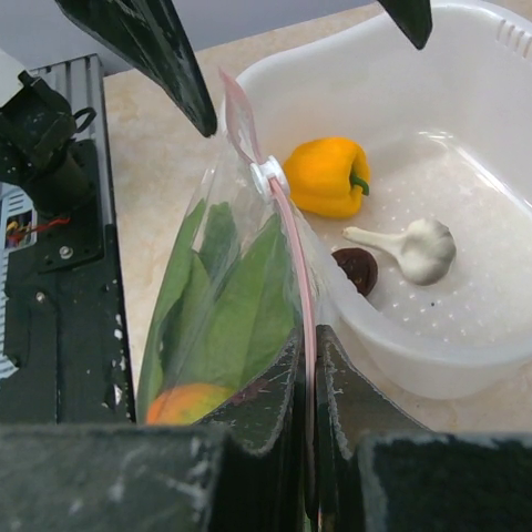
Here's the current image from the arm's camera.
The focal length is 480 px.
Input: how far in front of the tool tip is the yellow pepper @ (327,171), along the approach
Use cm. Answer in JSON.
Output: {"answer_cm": 29}
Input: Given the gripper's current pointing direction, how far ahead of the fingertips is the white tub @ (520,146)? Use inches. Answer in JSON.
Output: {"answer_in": 13}
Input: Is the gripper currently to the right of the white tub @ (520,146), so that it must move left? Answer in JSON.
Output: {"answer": false}
